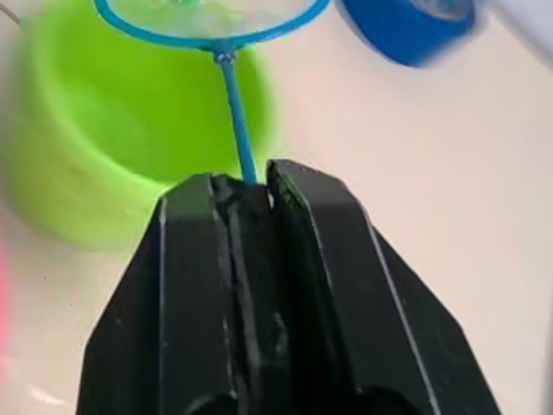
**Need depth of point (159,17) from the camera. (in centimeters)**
18.9

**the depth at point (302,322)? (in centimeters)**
6.9

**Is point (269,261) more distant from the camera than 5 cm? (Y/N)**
Y.

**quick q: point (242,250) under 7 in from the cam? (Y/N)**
Y.

